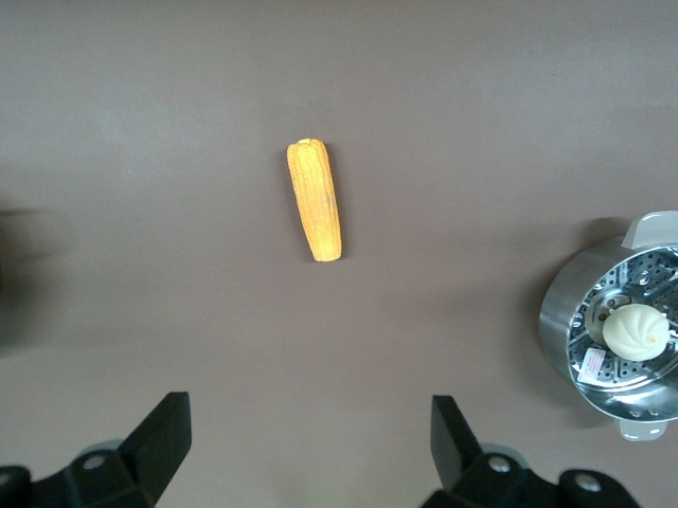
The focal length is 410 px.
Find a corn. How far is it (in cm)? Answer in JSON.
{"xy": [307, 156], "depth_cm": 49.2}
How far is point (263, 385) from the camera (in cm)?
60.9
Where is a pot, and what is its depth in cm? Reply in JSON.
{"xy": [631, 269], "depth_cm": 57.2}
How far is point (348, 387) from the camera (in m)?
0.61
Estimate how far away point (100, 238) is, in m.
0.56
